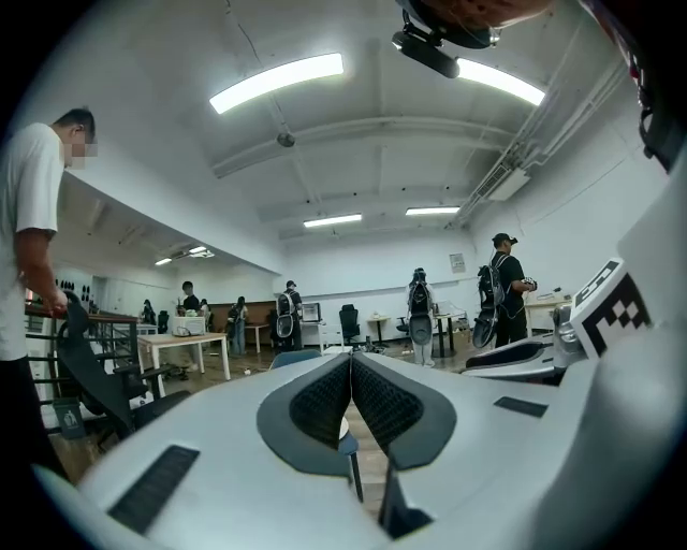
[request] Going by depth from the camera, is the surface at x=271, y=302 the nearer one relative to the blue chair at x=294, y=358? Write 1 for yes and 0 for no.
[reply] 0
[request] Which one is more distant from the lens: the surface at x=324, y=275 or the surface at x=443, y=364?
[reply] The surface at x=324, y=275.
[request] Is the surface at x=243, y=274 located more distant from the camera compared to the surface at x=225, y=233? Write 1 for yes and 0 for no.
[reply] 1
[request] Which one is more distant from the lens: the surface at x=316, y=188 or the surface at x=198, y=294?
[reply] The surface at x=198, y=294.
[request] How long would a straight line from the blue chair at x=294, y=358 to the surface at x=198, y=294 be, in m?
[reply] 5.99 m.
